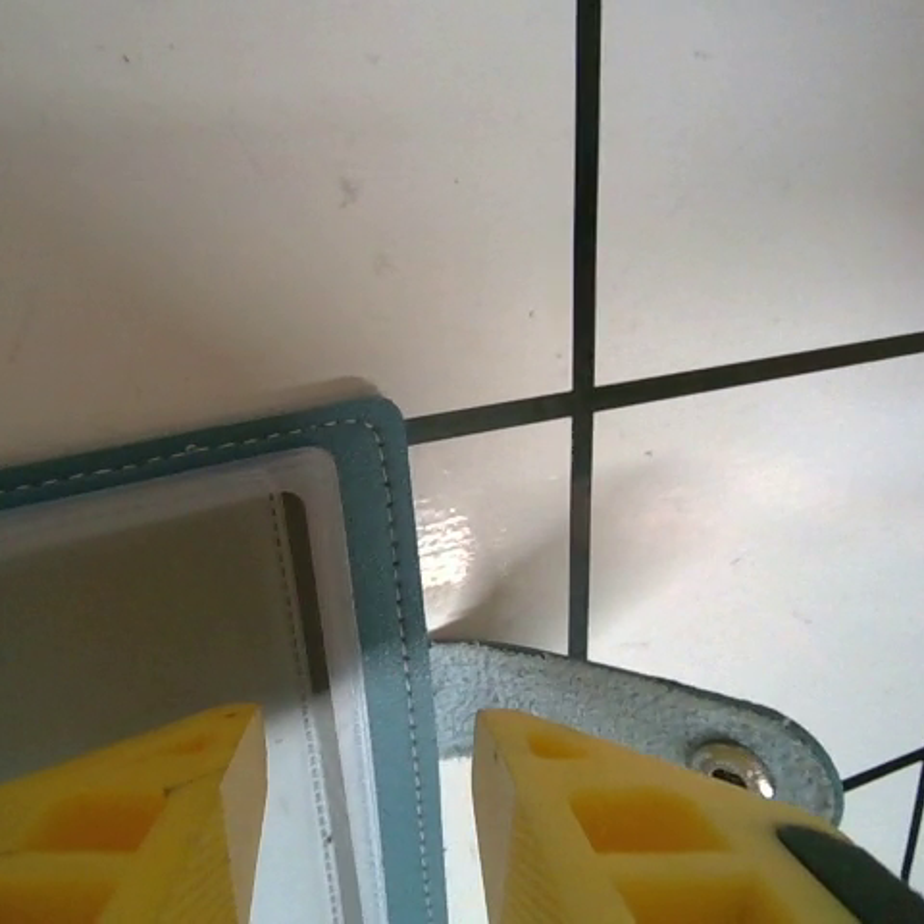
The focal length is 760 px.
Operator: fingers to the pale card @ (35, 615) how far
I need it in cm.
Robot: around 4.4 cm
